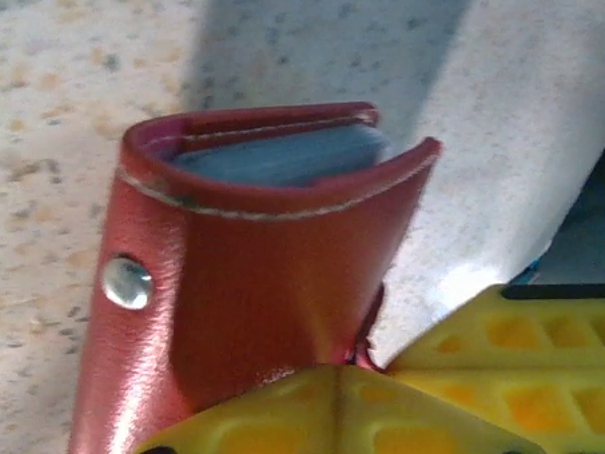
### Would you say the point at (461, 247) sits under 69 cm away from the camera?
Yes.

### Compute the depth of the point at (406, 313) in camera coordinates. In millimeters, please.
273 mm.

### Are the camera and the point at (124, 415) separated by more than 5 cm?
Yes.

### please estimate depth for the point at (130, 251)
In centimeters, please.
7.0 cm.

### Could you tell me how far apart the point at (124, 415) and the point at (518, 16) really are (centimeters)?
18.1 cm.

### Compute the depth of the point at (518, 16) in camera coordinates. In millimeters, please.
183 mm.

